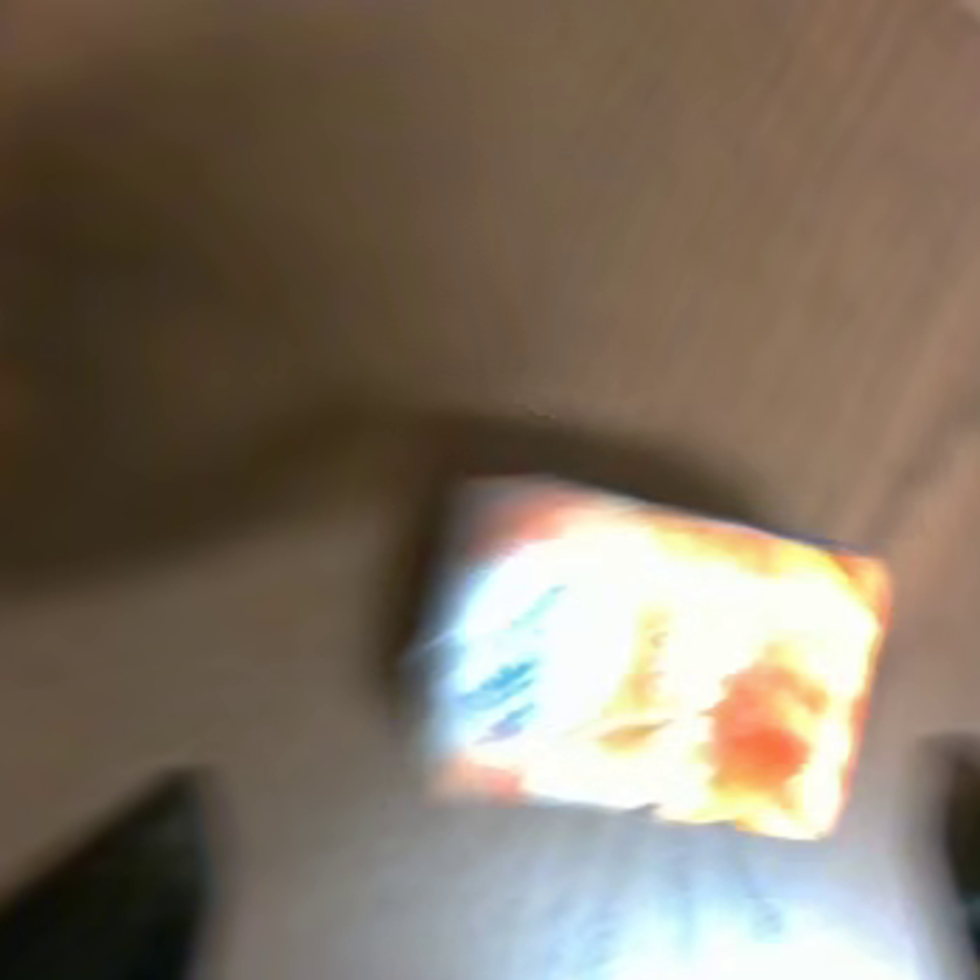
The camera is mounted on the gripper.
(1) How much distance separates the camera from the small orange packet?
A. 471 mm
B. 158 mm
C. 273 mm
D. 812 mm
Solution: B
(2) distance left right from fingers to the small orange packet?
Solution: Right 17 mm.
